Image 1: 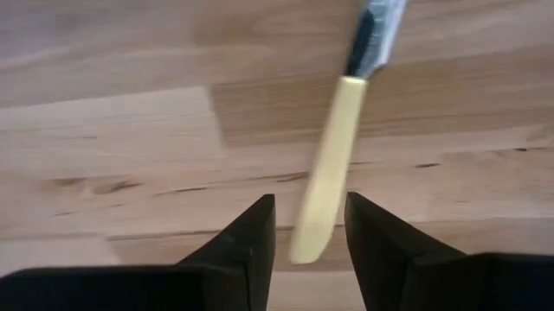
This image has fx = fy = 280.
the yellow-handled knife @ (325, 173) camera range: 5.3 inches
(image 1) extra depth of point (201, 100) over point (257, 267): 2.3 inches
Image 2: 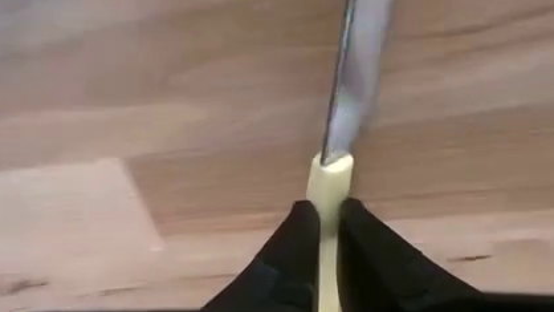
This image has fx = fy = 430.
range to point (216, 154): 4.8 inches
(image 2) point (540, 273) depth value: 5.2 inches
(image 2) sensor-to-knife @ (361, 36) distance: 3.8 inches
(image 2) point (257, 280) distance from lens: 2.6 inches
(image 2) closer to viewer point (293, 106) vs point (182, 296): point (293, 106)
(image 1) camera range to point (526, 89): 4.4 inches
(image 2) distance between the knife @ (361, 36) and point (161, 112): 2.2 inches
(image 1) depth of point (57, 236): 7.6 inches
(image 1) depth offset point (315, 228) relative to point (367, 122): 1.0 inches
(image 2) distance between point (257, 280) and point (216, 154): 2.4 inches
